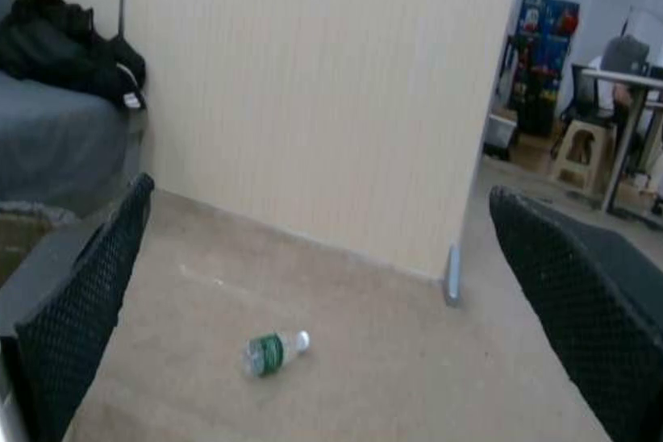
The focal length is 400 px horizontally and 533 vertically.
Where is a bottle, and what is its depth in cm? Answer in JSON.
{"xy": [265, 354], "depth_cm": 80.9}
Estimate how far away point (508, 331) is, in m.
1.19
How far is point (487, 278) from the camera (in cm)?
147.5
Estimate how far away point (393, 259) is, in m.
1.39
